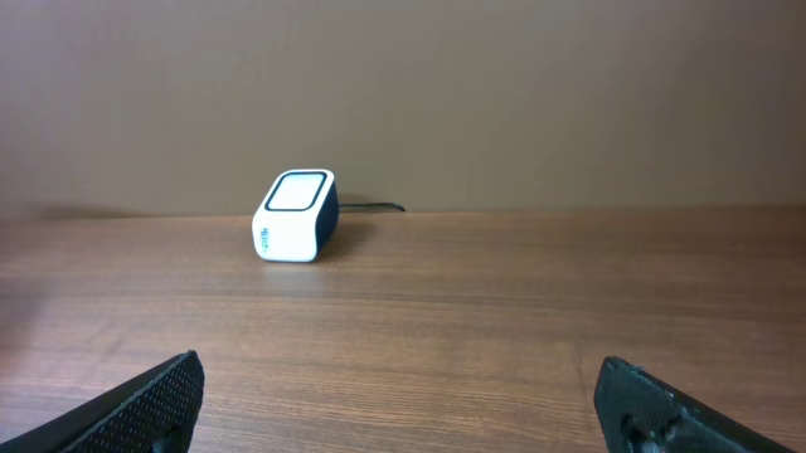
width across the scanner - 4.3 inches.
